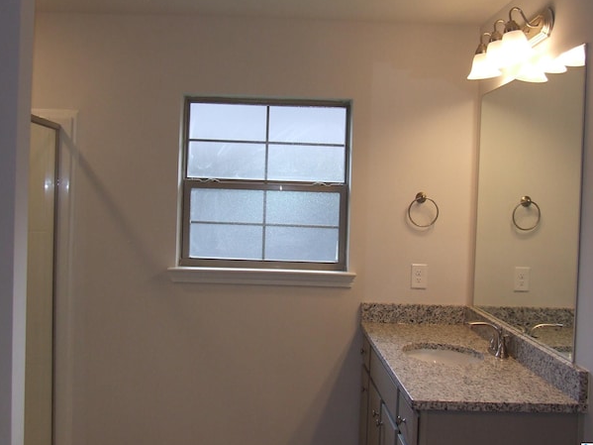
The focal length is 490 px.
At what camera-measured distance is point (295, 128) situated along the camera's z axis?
252 centimetres

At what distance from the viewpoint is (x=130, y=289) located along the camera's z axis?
2453 mm

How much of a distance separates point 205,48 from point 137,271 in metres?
1.15

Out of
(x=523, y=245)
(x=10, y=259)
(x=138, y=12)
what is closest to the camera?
(x=10, y=259)

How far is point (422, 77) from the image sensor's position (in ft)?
7.91

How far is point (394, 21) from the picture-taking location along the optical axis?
94.0 inches

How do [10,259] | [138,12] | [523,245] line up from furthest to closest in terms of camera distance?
1. [138,12]
2. [523,245]
3. [10,259]

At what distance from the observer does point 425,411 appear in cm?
149

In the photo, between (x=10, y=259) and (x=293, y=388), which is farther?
(x=293, y=388)

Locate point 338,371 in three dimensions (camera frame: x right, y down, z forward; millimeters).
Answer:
(208, 741, 2480)

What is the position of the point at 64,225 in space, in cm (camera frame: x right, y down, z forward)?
(-113, 1, 242)

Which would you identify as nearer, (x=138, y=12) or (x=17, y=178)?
(x=17, y=178)

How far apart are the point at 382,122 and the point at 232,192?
828 millimetres

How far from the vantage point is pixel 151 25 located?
240 centimetres

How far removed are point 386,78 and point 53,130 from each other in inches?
64.6

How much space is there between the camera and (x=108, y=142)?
242 cm

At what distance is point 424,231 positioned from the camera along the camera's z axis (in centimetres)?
244

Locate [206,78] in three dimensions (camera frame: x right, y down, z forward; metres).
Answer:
(-0.44, -0.70, 2.41)

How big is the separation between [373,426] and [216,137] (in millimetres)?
1548

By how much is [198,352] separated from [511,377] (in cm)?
145

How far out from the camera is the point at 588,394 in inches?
58.7

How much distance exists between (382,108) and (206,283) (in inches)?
48.1

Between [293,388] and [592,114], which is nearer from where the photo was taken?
[592,114]
